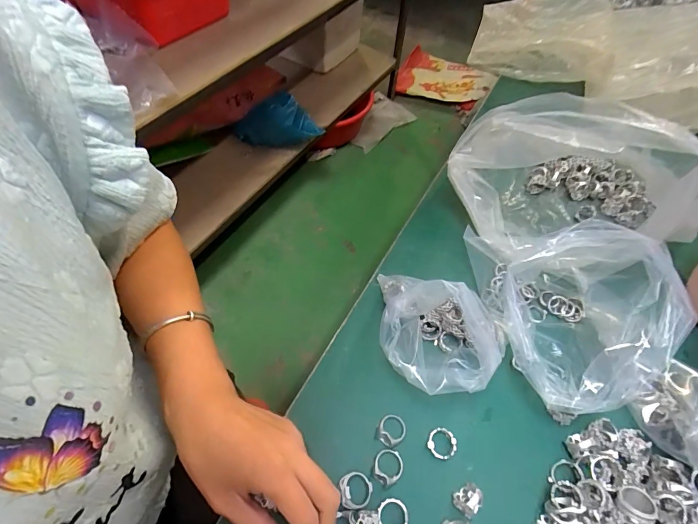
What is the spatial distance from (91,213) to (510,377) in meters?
0.367

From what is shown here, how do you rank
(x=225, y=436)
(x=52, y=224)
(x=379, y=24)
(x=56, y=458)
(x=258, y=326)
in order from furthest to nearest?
(x=379, y=24)
(x=258, y=326)
(x=225, y=436)
(x=52, y=224)
(x=56, y=458)

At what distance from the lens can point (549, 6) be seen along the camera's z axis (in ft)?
2.261

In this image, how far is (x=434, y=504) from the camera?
292 millimetres

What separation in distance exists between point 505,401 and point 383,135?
4.308ft

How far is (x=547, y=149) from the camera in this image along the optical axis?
35.2 centimetres

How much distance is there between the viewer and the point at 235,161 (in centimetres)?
116.8

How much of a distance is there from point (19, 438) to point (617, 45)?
83.9 cm

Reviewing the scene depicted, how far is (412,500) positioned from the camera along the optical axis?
0.960 ft

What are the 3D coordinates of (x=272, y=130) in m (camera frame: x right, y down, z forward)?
(-0.242, -0.416, 1.166)

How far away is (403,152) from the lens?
57.58 inches

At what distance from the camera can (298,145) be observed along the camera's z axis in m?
1.155

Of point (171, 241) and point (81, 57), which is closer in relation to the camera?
point (81, 57)

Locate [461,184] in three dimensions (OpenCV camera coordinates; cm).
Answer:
(12.5, -8.7, 41.4)

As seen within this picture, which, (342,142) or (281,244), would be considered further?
(342,142)

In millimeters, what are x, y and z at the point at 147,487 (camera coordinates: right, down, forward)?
(-144, 161, 265)

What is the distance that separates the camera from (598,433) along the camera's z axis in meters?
0.322

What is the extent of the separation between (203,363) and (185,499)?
201mm

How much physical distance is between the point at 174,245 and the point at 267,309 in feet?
2.701

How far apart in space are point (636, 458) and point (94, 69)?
1.568ft

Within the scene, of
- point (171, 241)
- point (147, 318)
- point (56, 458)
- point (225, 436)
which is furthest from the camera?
point (171, 241)

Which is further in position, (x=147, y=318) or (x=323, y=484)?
(x=147, y=318)

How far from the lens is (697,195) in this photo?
0.303m
